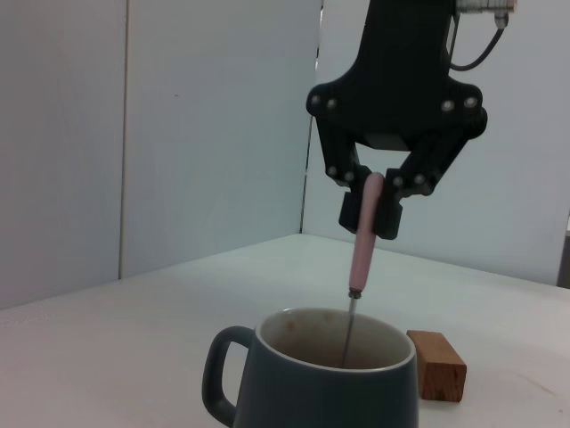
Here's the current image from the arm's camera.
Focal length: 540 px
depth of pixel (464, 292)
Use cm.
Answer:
68.4
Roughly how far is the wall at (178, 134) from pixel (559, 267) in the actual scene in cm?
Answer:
55.4
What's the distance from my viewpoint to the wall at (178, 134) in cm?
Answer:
65.2
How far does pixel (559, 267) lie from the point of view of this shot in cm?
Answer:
76.8
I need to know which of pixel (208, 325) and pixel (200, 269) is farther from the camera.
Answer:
pixel (200, 269)
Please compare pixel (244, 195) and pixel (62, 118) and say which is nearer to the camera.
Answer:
pixel (62, 118)
